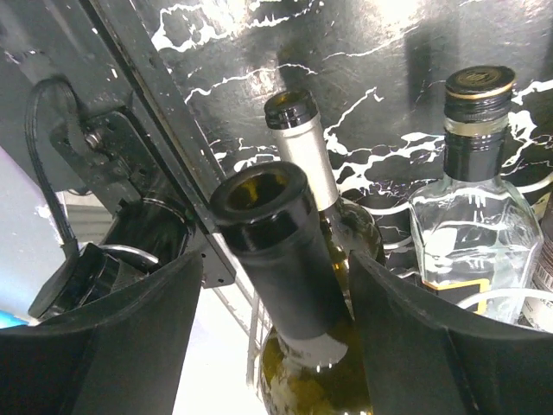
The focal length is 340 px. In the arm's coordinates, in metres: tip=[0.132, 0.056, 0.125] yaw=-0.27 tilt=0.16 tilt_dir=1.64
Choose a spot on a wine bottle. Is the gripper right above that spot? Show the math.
Wine bottle: pixel (292, 117)
Going straight down, the gripper lands at: (273, 256)
Error right in the picture: about 0.005 m
Error up in the picture: about 0.037 m
Picture right, in the arm's axes = (cos(yaw), sin(yaw)) = (cos(-0.27), sin(-0.27)) = (0.964, -0.267)
Picture up, in the arm's axes = (-sin(yaw), cos(yaw)) = (0.267, 0.964)
Move = error right * picture right + error up * picture up = 0.005 * (0.964, -0.267) + 0.037 * (0.267, 0.964) = (0.015, 0.034) m
Goal = tip + move = (0.132, 0.056) + (0.015, 0.034) = (0.147, 0.090) m
Length of the move = sqrt(0.015^2 + 0.034^2) = 0.037 m
Lined up (within 0.02 m)? 0.037 >= 0.02, so no
